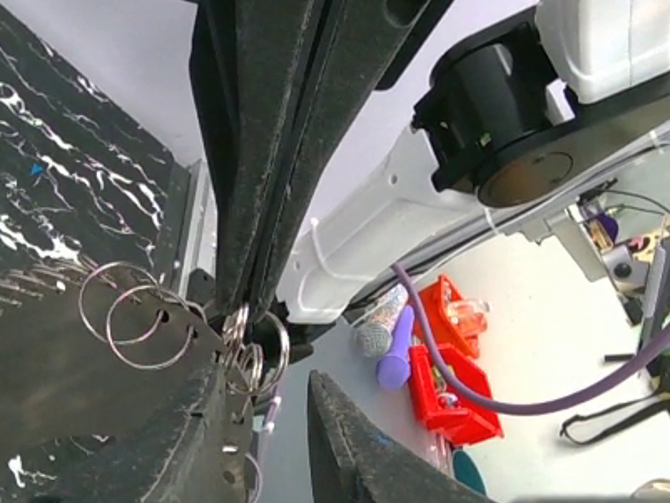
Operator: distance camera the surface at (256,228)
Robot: 15.1 centimeters
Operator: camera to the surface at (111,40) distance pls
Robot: 70.0 centimeters
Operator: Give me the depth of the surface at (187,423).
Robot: 10.2 centimeters
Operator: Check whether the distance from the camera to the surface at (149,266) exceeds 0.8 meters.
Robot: nope
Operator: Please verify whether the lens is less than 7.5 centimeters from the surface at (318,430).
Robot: nope
